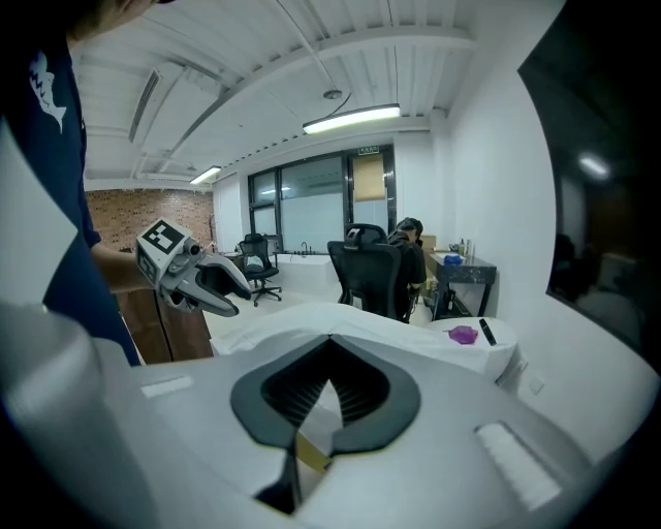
distance from camera to the spot at column 270, row 134?
2.30 meters
Estimate the distance between the camera and the spot at column 443, row 215.
1.82 meters
How much farther from the viewer is the spot at column 268, row 311 than the spot at column 228, row 302?
1.89 meters
